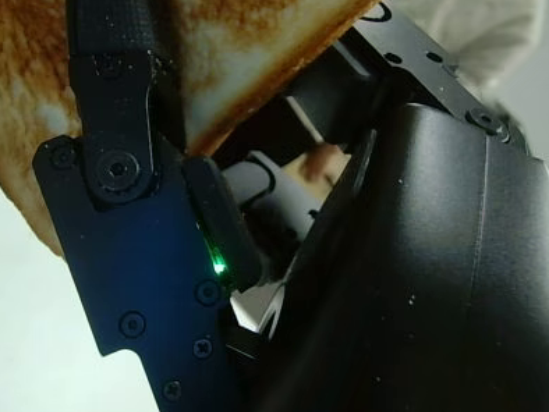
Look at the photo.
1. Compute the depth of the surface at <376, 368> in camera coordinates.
approx. 2.2 inches
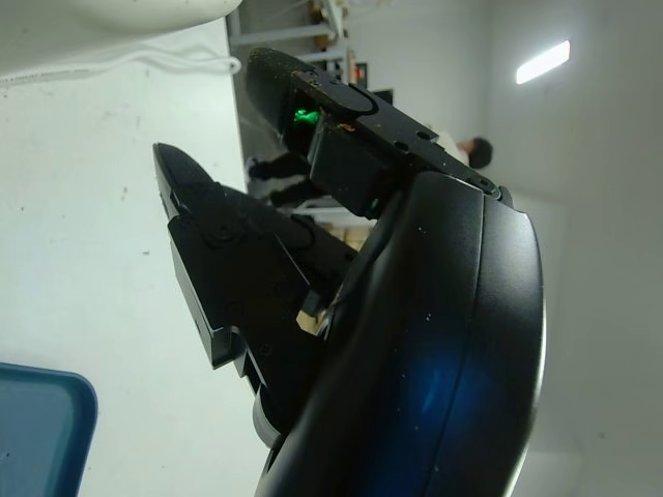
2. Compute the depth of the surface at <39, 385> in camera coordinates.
approx. 7.8 inches
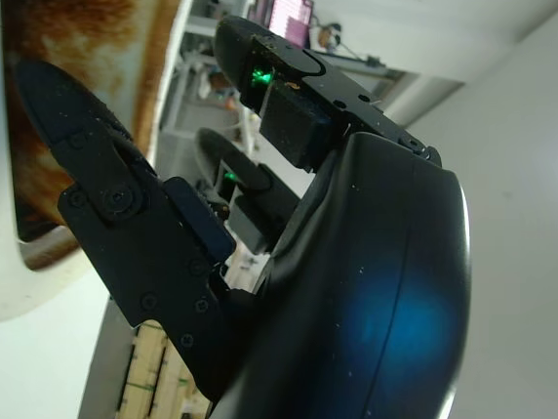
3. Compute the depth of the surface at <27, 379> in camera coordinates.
approx. 13.1 inches
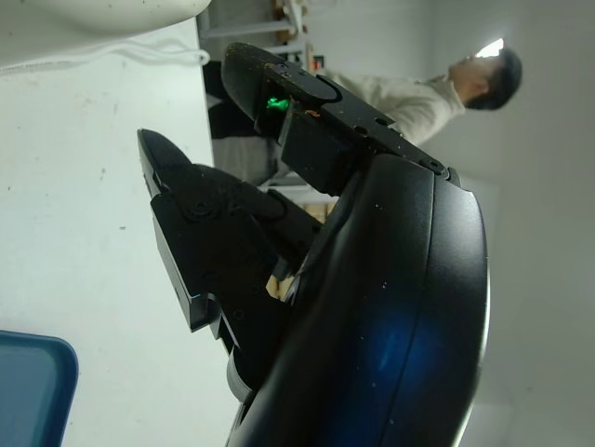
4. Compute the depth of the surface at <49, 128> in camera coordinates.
approx. 8.6 inches
